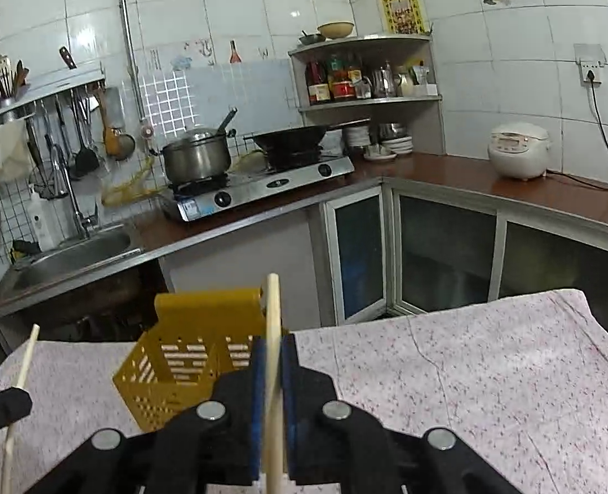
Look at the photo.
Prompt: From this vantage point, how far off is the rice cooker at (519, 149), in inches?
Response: 39.4 inches

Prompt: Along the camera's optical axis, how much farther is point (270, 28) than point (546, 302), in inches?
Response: 41.6 inches

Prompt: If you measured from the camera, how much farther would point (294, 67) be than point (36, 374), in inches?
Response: 48.3 inches

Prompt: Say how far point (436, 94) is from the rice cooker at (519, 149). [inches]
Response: 26.8 inches

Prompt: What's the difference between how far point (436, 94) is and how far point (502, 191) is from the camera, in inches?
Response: 21.5 inches

